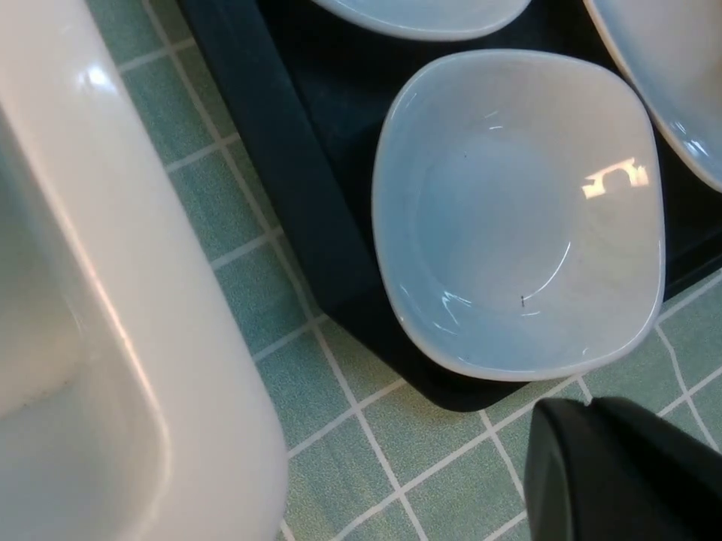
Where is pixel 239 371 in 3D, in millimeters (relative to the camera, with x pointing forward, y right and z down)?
(117, -21, 18)

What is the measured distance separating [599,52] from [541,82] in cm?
4.4

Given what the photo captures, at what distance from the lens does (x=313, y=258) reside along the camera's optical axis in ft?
0.805

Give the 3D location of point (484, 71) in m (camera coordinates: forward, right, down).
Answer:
(0.287, 0.051, -0.083)

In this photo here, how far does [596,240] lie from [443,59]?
0.104 meters

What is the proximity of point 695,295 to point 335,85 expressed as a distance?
20.0 cm

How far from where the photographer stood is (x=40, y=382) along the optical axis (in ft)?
0.768

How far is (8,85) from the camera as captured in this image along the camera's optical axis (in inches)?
4.12

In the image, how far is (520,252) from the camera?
300 mm

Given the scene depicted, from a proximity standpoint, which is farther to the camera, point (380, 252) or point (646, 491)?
point (380, 252)

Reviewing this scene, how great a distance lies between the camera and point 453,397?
0.278 m

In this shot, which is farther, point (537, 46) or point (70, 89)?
point (537, 46)

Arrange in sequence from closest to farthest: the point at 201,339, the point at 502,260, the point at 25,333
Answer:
1. the point at 201,339
2. the point at 25,333
3. the point at 502,260

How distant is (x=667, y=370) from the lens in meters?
0.329

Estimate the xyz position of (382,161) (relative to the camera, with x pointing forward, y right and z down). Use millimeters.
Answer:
(264, 8, -42)

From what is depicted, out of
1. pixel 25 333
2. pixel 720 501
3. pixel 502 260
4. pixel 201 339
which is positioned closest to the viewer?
pixel 720 501

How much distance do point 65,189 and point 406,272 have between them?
0.179 m

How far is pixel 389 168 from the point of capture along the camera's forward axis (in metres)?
0.269

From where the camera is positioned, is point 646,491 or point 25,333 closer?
point 646,491

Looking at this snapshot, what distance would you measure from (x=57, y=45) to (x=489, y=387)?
8.84 inches

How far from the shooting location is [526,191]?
30.3cm

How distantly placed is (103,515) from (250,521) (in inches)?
1.11

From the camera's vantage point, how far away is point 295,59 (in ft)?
0.888
